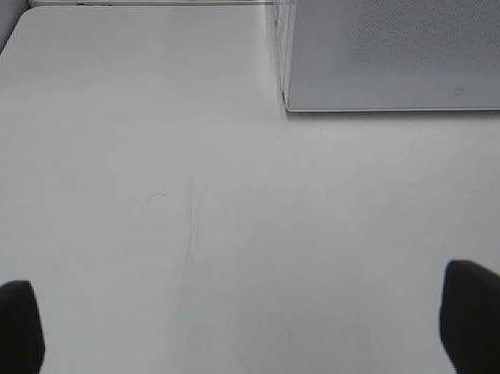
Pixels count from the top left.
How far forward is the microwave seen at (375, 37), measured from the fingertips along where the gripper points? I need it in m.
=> 0.377 meters
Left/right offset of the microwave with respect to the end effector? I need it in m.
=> Right 0.129 meters
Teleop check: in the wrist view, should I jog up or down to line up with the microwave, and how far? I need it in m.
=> Up 0.035 meters
